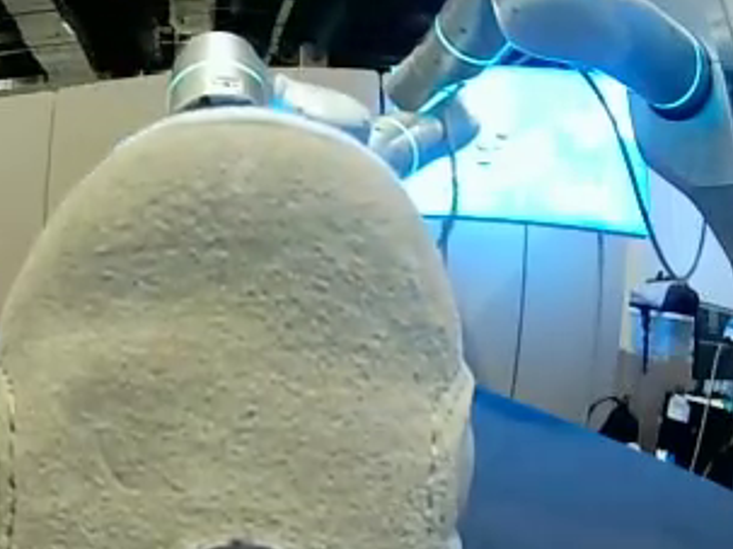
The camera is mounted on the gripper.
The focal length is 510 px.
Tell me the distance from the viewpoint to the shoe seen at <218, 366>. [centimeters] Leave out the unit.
6.4
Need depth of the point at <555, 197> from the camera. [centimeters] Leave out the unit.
190.3
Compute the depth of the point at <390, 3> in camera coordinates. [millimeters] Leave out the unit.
4314
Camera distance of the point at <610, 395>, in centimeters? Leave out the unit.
265.2
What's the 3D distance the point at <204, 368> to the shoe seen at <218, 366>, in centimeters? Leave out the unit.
0.2
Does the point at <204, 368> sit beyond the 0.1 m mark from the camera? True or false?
False
